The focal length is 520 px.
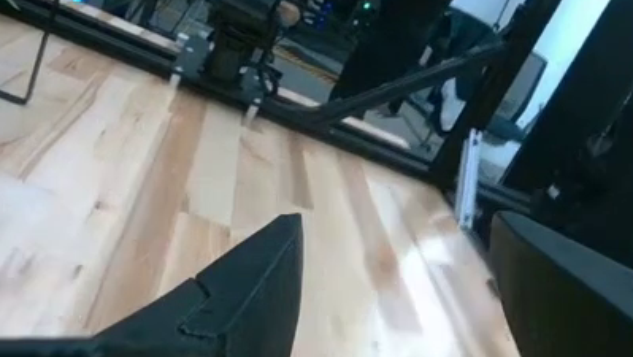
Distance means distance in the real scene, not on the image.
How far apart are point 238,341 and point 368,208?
572 mm

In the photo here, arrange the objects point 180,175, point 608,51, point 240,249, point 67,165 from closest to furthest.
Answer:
1. point 240,249
2. point 67,165
3. point 180,175
4. point 608,51

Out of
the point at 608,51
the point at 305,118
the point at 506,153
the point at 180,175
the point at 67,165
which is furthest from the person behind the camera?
the point at 506,153

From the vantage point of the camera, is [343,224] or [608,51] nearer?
[343,224]

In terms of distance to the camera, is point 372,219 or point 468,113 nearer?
point 372,219

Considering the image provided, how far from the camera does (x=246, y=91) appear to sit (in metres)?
0.721

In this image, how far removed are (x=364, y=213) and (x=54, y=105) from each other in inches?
13.57

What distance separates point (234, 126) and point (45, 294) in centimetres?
38.1

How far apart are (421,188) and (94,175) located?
1.611ft

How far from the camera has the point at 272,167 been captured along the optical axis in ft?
2.004

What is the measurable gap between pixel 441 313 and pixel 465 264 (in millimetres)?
141

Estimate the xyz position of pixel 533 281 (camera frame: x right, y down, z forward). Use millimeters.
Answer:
(37, 18, 86)

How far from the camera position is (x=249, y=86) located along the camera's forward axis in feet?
2.404

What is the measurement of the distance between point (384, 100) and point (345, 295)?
0.378 meters

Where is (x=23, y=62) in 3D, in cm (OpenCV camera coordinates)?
(-31.1, -12.4, 56.1)

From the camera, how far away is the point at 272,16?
0.654 meters

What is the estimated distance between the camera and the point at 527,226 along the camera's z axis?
95 millimetres

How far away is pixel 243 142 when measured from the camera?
0.642 m

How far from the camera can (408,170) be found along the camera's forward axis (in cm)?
80.6

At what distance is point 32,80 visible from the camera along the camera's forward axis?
20.19 inches

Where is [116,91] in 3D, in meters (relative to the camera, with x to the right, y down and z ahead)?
(-0.228, -0.101, 0.603)

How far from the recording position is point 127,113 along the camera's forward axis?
1.857ft

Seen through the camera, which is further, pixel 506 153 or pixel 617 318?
pixel 506 153
